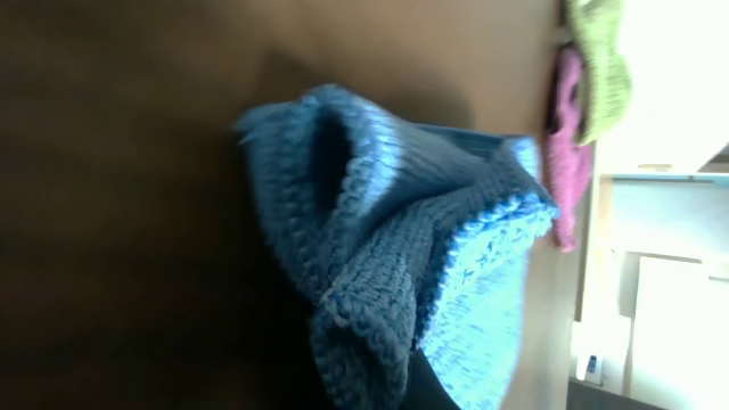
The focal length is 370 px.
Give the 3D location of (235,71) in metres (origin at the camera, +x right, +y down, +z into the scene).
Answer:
(-0.028, -0.029, 0.078)

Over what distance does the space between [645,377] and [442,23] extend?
10.381 ft

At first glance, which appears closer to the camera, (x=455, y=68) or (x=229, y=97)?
(x=229, y=97)

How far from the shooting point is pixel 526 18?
0.281 m

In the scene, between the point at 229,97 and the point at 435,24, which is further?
the point at 435,24

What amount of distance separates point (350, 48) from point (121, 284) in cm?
8.4

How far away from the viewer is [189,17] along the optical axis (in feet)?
0.227

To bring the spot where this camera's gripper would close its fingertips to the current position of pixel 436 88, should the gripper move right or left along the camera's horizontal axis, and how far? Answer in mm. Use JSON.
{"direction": "right", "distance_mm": 31}

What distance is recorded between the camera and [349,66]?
109 mm

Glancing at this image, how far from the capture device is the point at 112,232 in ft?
0.200

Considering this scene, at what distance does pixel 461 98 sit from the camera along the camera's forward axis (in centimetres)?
18.4

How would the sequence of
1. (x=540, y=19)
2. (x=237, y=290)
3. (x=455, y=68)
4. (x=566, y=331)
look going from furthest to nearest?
(x=566, y=331) → (x=540, y=19) → (x=455, y=68) → (x=237, y=290)

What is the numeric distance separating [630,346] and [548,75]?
113.68 inches

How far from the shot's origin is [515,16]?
0.831 ft

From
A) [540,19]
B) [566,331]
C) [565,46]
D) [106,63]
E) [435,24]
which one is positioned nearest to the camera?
[106,63]

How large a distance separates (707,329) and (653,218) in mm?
746

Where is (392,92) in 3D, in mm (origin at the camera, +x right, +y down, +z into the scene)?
(9, -40, 130)

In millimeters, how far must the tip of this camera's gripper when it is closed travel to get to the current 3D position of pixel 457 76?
134

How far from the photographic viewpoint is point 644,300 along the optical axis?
2.488 meters

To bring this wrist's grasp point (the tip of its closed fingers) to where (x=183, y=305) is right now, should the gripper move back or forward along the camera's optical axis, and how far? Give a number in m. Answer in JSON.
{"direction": "back", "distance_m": 0.023}

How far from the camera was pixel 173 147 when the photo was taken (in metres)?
0.069

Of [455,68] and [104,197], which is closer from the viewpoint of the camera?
[104,197]

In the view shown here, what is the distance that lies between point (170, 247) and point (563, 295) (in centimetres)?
67.9

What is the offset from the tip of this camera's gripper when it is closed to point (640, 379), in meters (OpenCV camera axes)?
(1.829, 1.131, 2.354)

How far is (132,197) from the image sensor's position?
0.063 m

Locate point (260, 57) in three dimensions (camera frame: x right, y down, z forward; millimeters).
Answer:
(-24, -33, 83)

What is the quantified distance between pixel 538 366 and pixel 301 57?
484mm
